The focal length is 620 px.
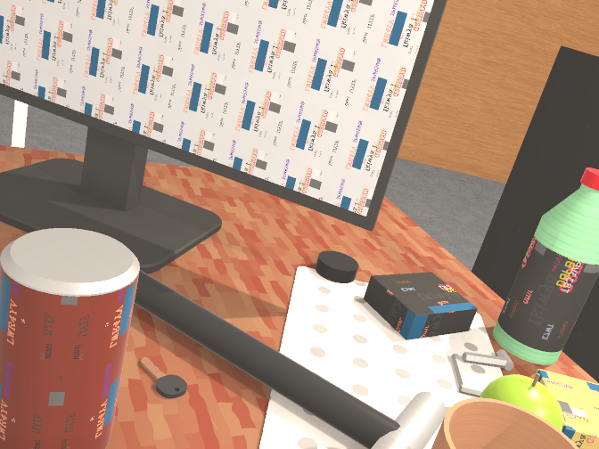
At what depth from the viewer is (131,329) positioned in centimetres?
48.2

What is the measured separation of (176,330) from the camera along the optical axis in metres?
0.49

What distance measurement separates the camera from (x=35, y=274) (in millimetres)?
296

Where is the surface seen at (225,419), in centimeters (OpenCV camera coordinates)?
(-4.9, 13.0, 41.5)

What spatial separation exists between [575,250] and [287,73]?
30.0 centimetres

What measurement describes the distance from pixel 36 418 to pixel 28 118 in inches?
103.76

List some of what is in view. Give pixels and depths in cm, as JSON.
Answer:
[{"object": "bottle", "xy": [558, 272], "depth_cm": 55.1}, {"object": "monitor", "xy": [194, 102], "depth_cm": 57.3}, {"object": "cap", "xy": [336, 266], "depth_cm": 63.3}, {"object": "can", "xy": [60, 339], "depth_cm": 30.4}]

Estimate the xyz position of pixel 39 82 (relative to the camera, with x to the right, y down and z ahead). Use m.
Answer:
(-0.255, -0.140, 0.622)

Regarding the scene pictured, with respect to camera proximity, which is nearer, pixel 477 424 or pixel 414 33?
pixel 477 424

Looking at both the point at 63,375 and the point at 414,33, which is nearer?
the point at 63,375

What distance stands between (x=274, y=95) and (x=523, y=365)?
13.45 inches

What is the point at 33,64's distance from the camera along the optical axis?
61.9 centimetres

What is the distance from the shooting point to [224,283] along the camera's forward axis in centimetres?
58.0

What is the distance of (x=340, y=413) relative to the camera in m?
0.41

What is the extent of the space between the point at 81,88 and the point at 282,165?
214 mm

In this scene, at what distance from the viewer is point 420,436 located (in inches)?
15.99

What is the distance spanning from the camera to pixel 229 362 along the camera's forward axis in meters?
0.46

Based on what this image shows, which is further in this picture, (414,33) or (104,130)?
(104,130)
